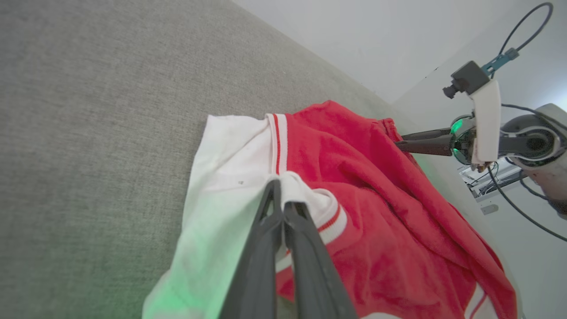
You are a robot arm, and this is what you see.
1. What distance is point 67,213 from the camera at? Tell me briefly.
Measured from the camera, point 67,213 is 93mm away.
2. Which is further off, point 56,37 or point 47,221? Answer in a sentence.
Between point 47,221 and point 56,37, the one that lies farther from the camera is point 56,37.
3. How far away from the viewer does point 238,28 sit? Tell me briefly.
The camera's distance to point 238,28 comes out to 250mm.
4. camera to point 269,77 distance pls
Answer in a sentence.
Seen from the camera, point 269,77 lies at a depth of 224mm.
5. Could you tell me how far apart point 47,221 and point 67,213 really are? Tell me briefly.
The 3D distance between point 47,221 and point 67,213 comes to 7mm.
